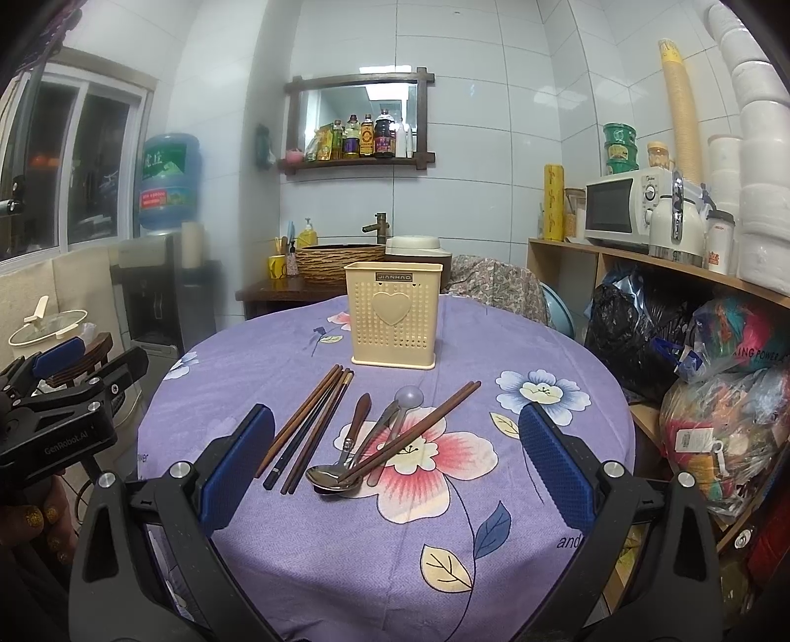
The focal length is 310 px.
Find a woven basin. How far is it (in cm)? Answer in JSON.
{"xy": [322, 263], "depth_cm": 107.2}
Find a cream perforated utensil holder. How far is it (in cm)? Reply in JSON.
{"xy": [393, 300], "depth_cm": 43.8}
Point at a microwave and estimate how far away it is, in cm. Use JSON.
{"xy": [621, 201], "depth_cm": 75.5}
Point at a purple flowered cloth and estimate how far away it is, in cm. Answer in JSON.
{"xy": [459, 540], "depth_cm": 18.1}
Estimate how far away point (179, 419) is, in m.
0.301
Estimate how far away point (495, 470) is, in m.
0.255
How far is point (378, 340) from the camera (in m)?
0.466
